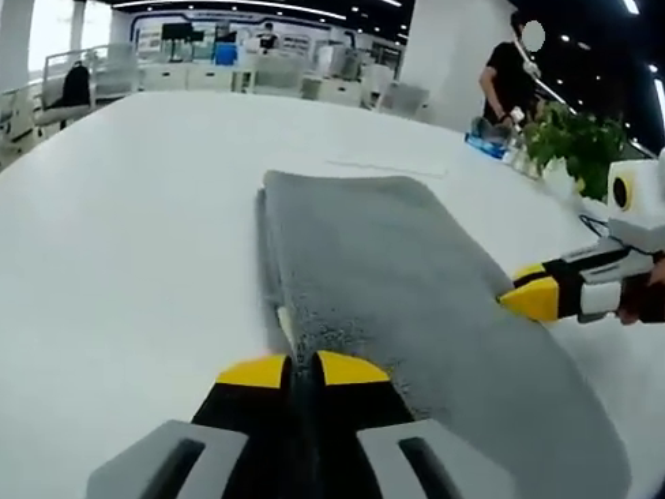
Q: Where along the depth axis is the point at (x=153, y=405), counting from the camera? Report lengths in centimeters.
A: About 9.2 centimeters from the camera.
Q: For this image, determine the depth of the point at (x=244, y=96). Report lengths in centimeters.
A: 73.4 centimeters.
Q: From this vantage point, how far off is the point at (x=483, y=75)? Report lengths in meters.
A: The camera is 1.298 meters from the point at (x=483, y=75).
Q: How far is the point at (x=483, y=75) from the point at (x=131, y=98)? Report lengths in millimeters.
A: Looks like 1728 millimeters.
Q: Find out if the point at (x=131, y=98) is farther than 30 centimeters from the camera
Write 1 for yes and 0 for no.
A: 1
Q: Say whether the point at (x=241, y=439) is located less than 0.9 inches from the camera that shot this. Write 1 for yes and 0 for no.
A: 0
